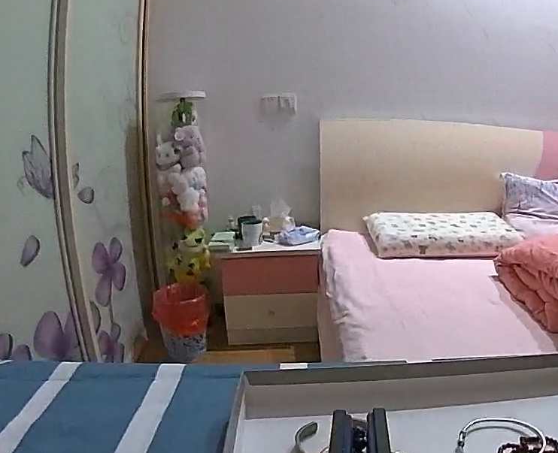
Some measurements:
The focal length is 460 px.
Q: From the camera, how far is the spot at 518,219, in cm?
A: approximately 202.2 centimeters
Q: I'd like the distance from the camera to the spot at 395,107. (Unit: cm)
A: approximately 222.0 centimeters
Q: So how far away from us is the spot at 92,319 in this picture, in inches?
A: approximately 63.3 inches
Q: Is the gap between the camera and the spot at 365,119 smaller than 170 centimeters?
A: no
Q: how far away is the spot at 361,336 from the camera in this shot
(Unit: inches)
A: approximately 46.9 inches
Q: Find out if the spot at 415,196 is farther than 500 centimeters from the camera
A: no
